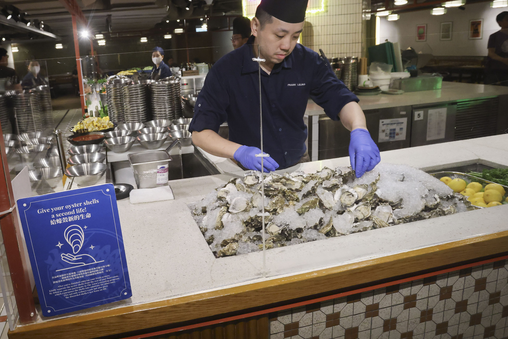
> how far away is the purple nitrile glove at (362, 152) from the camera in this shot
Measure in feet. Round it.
6
